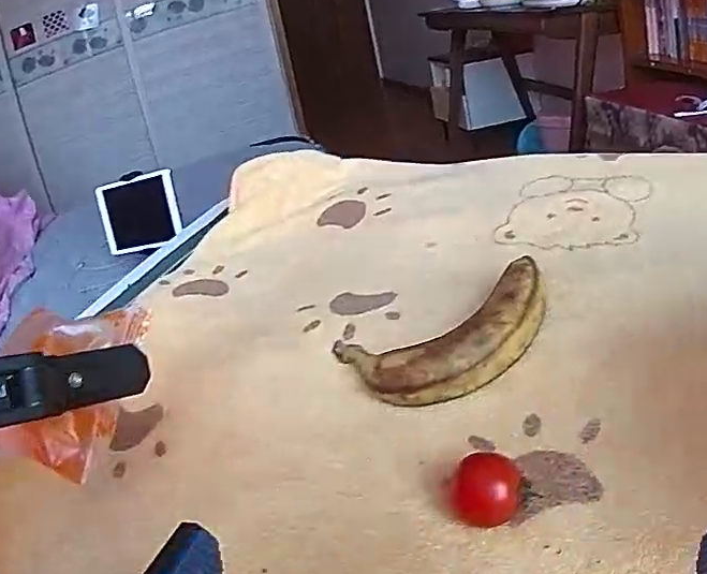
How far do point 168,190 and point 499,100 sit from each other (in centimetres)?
216.3

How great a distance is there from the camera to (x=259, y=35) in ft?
11.613

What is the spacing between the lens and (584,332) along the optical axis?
1.080ft

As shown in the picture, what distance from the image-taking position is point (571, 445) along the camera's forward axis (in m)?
0.267

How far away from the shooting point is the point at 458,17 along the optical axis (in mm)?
2467

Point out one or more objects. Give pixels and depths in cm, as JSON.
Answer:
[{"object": "tablet", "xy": [136, 215], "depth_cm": 147.1}]

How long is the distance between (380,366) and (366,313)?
0.074 metres

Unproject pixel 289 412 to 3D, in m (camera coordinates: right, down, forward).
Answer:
(-0.034, 0.064, 0.337)

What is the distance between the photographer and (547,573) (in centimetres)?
21.6

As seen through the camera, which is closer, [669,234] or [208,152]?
[669,234]

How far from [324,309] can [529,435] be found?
16.9 centimetres

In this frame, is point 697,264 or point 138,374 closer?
point 138,374

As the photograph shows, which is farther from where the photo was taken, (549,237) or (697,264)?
(549,237)

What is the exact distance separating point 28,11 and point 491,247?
12.239 feet

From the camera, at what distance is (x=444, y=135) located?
138.46 inches

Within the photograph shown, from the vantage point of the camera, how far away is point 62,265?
71.70 inches

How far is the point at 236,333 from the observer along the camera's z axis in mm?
414

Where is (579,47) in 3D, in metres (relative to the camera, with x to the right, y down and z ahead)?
(0.683, -0.768, 1.898)
